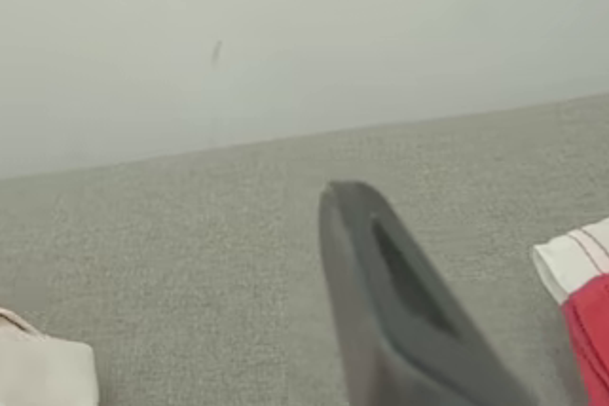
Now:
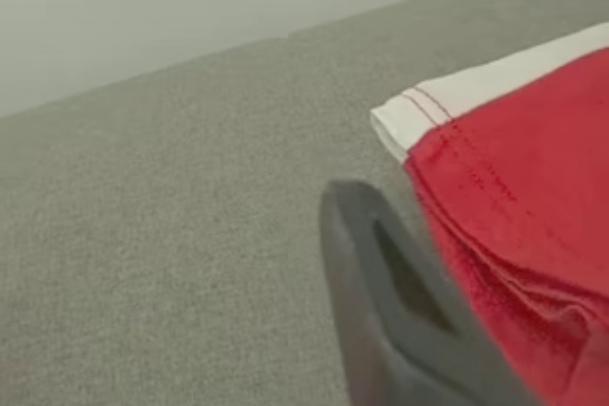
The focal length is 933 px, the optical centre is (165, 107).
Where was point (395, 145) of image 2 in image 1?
[556, 285]
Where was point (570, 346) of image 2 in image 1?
out of view
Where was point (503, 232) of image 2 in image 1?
out of view
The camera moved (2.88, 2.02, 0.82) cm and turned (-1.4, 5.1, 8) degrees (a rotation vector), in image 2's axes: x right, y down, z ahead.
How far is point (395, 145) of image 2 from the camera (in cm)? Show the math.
Match in image 1: (556, 285)
Lens distortion: small
Without the rotation = (556, 285) rotated by (1.4, -5.1, -8) degrees = (479, 208)
Shift in x = 479 - 395 = 84 px
Pixels from centre = 479 - 165 = 314 px
Depth = (focal length · move right - pixels from centre · move ahead) / shift = (933 · 2.88 - 314 · 0.82) / 84 = (2687.04 - 257.48) / 84 = 2429.56 / 84 = 28.9 cm
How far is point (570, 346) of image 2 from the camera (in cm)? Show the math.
Match in image 1: out of view, so can't triangulate
Depth ≈ 22.6 cm
